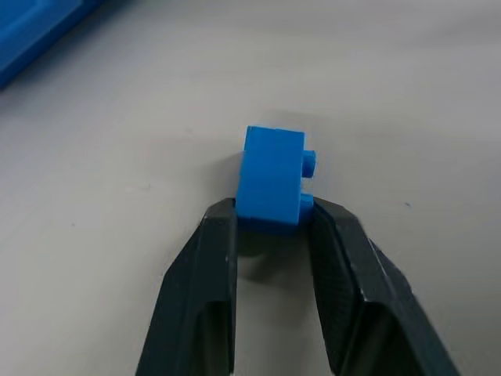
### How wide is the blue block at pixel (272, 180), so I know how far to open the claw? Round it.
2 cm

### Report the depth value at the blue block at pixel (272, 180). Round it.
9 cm

